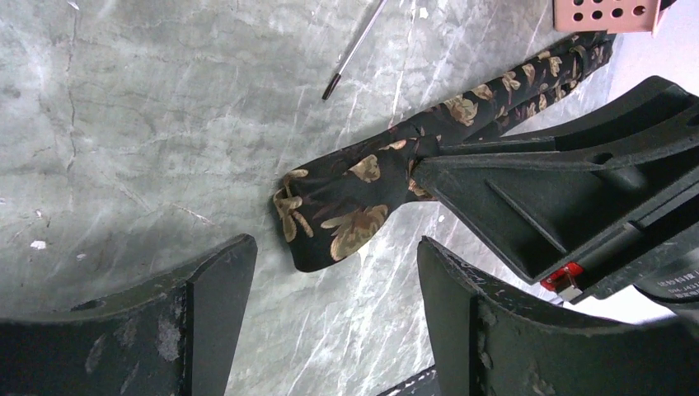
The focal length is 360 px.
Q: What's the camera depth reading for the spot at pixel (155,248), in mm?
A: 126 mm
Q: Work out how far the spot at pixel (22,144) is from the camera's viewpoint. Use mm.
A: 95 mm
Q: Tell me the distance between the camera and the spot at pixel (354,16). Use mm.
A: 170 mm
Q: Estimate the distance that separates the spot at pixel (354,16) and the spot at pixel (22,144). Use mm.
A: 139 mm
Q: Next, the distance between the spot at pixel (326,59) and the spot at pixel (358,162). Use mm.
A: 49 mm
